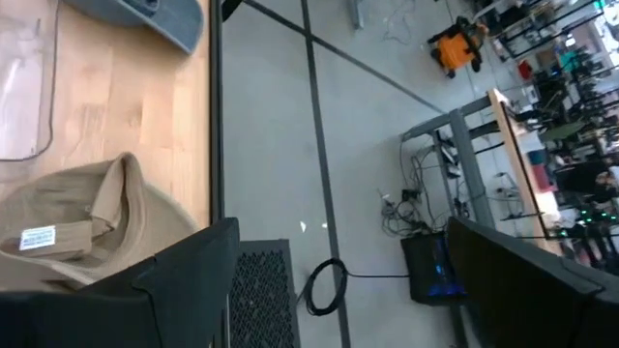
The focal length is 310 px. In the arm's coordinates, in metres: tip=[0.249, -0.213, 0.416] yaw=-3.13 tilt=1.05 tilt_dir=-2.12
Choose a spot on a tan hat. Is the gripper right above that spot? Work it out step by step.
Tan hat: pixel (103, 199)
Spot straight below the gripper: (92, 301)
Offset right in the image ≈ -0.028 m, ignoring height (the point only appears right of the landing spot because of the viewpoint)
Offset up in the image ≈ 0.116 m
Image right, in the arm's axes = (cos(yaw), sin(yaw)) = (cos(-3.13), sin(-3.13)) = (-1.000, -0.012)
Image up, in the arm's axes = (-sin(yaw), cos(yaw)) = (0.012, -1.000)
Move = offset right × image right + offset up × image up = -0.028 × (-1.000, -0.012) + 0.116 × (0.012, -1.000) = (0.029, -0.116) m
New position = tip + move = (0.249, -0.213) + (0.029, -0.116) = (0.278, -0.329) m
Length of the move = √(0.029² + (-0.116)²) = 0.120 m
Lined up (within 0.02 m)? 0.120 ≥ 0.02, so no
